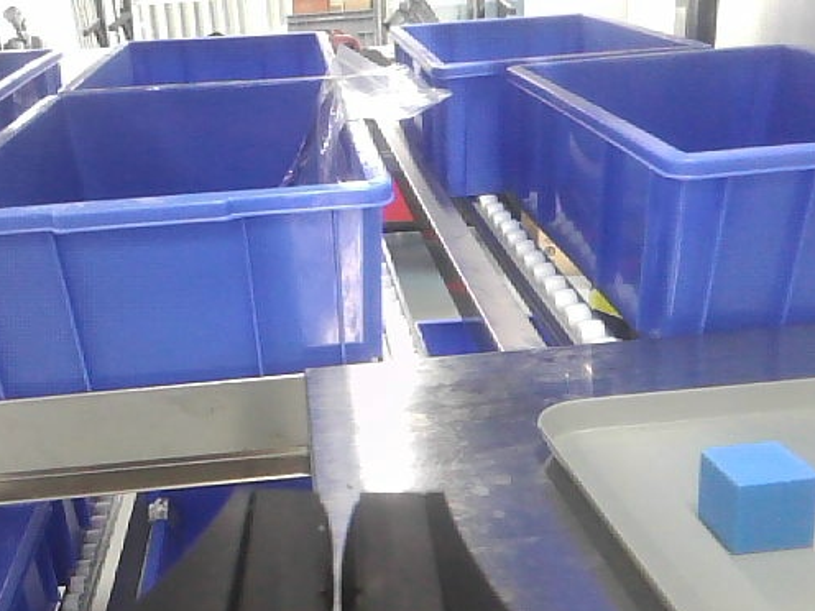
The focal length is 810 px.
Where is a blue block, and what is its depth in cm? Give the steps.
Position in the image: (758, 491)
Endpoints: (759, 442), (759, 551)
Size in pixels = 551 - 442 = 109 px
Physical size ~ 4.8 cm
Depth = focal length * physical size / size in pixels = 810 * 4.8 / 109 = 35.7 cm
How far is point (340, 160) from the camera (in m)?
0.75
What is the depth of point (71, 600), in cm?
125.0
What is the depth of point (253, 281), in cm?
60.3
